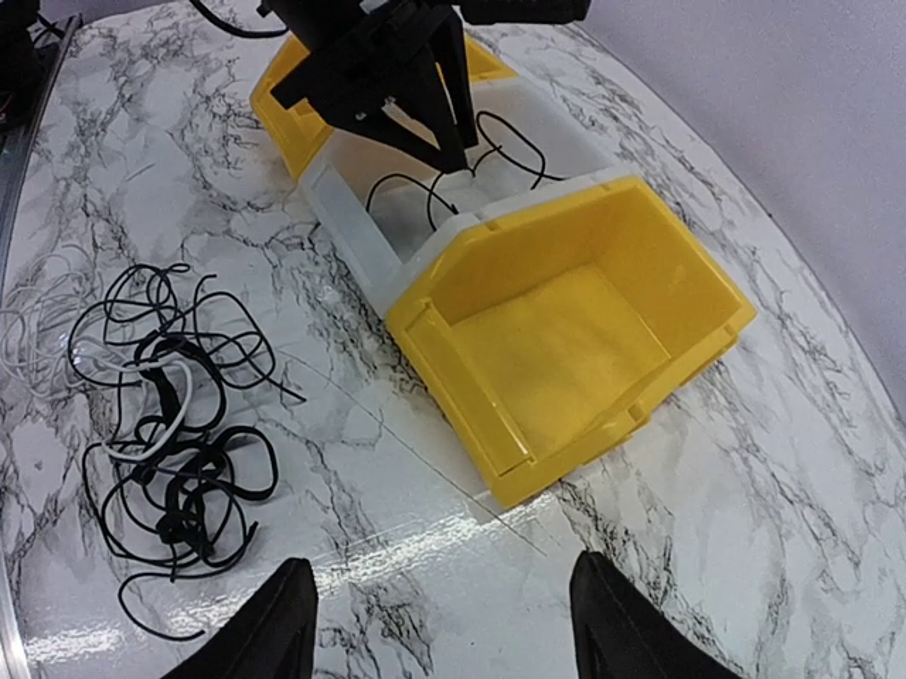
how much further does the gripper need to advance to be level with the yellow bin at (571, 310)
Around 231 mm.
What's the sideways correction so the jaws line up with the yellow bin at (571, 310)?
86 mm to the right.
